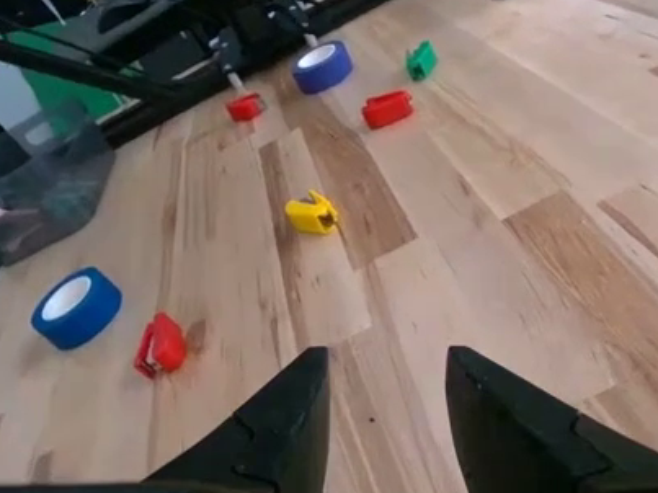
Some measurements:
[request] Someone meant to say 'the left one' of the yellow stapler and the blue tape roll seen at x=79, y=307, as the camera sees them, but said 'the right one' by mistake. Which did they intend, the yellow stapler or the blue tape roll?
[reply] The blue tape roll
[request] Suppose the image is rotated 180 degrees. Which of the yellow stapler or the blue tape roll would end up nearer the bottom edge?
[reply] The yellow stapler
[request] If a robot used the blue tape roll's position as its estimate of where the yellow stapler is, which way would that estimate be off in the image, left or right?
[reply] Left
